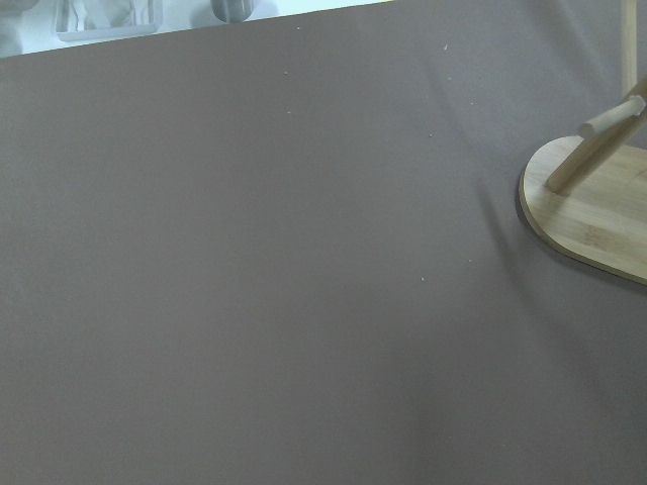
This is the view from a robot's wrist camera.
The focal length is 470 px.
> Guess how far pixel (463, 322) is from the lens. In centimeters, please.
39.8 cm.
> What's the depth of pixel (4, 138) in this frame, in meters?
0.447 m.
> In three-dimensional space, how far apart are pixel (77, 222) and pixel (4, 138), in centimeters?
12.2 cm.
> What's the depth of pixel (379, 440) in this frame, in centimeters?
36.3 cm.
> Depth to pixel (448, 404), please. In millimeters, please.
374 mm.
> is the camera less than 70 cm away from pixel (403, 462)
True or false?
True.
